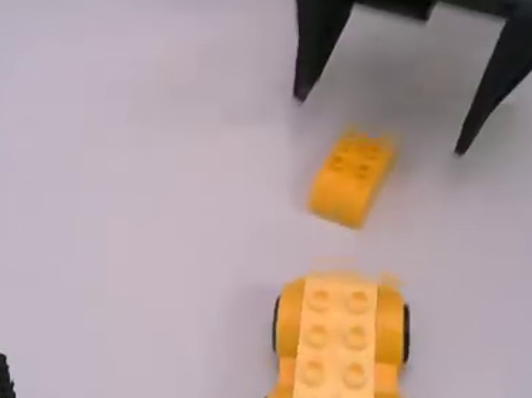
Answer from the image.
<question>Compare the block near <352, 176> with the wheeled car near <333, 393>: which one is closer to the camera?</question>
<answer>The wheeled car.</answer>
<question>Does the block near <352, 176> measure less than 0.8 inches from side to side? Answer yes or no.</question>
<answer>No.</answer>
